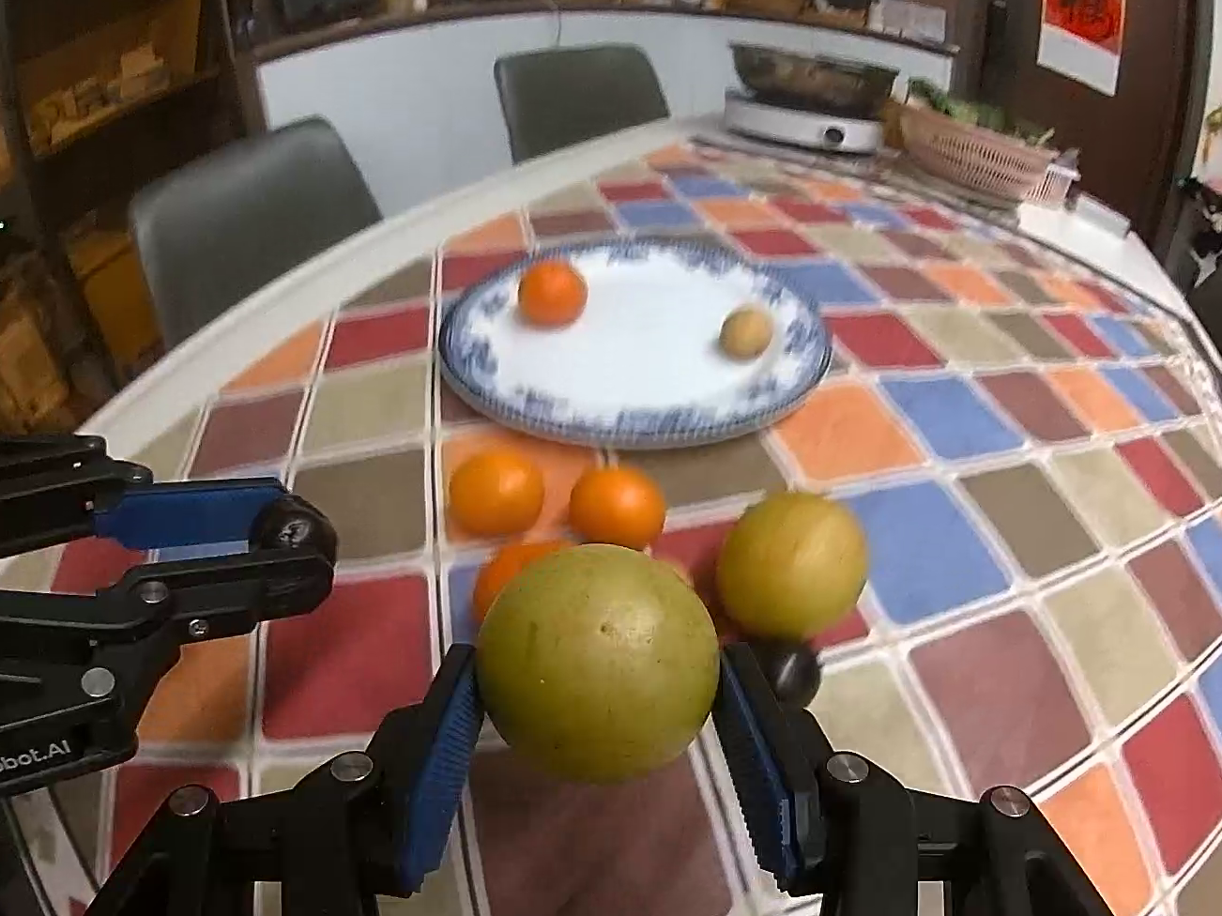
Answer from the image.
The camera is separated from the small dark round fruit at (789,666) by 157 millimetres.
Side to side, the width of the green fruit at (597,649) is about 46 millimetres.
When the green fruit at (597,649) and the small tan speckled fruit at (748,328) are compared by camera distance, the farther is the small tan speckled fruit.
